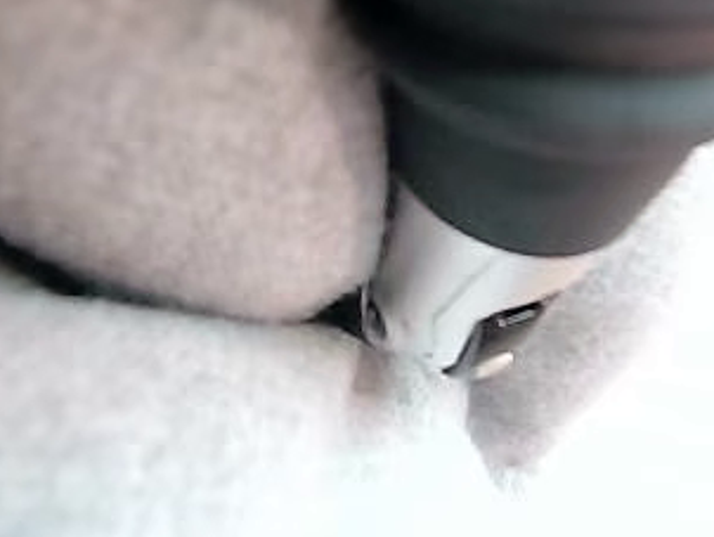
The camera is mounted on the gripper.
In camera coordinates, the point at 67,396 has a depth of 0.061 meters.
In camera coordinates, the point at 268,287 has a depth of 0.071 meters.
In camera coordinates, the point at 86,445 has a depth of 0.062 meters.
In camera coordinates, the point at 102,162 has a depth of 0.059 meters.
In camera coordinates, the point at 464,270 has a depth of 0.080 meters.
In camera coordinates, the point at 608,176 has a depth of 0.077 meters.
